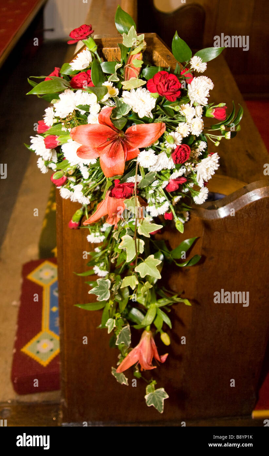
Range to the white chrysanthemum at 72,154? -> 38.3in
Tell me how far it is between the point at 147,341 and the green leaf at 49,87. -> 20.1in
Depth to the wedding bouquet, please. -> 39.3in
If I'm looking through this camera, how far away is the green leaf at 49,87? -> 37.5in
Depth of the orange lily flower at 113,141 from the viewer? -> 37.5in
Work out how far the point at 255,322 is from the camera's viewpoint. -> 51.9in
